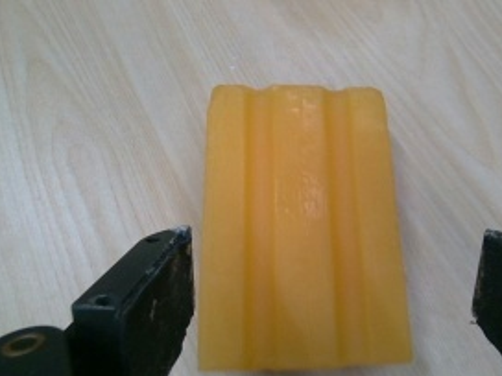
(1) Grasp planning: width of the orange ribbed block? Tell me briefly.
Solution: Somewhere near 6.9 centimetres.
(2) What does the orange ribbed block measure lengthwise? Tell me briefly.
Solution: Looks like 10.3 centimetres.
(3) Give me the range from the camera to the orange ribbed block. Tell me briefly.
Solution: About 13.6 centimetres from the camera.
